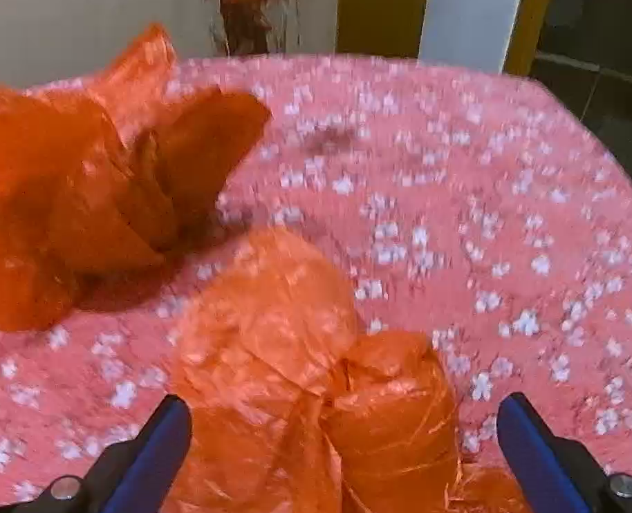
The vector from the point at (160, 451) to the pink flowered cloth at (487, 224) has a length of 18.2 centimetres.
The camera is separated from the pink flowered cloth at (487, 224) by 20.4 centimetres.
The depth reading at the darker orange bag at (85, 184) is 14.0 centimetres.
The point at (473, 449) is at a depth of 12.6 centimetres.
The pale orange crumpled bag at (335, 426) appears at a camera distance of 10.7 centimetres.
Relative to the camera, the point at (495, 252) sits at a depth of 19.1 centimetres.
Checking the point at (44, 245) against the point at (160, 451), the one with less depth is the point at (160, 451).
